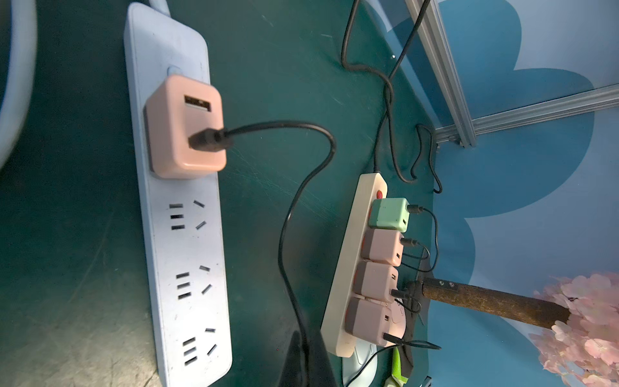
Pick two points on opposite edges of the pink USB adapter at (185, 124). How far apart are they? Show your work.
Physical size ≈ 4.0 cm
Opposite edges: (146, 128), (223, 122)
Apparent size = √((223 − 146)² + (128 − 122)²) = 77 px
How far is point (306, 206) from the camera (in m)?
0.256
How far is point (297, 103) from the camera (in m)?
0.243
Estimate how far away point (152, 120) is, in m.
0.108
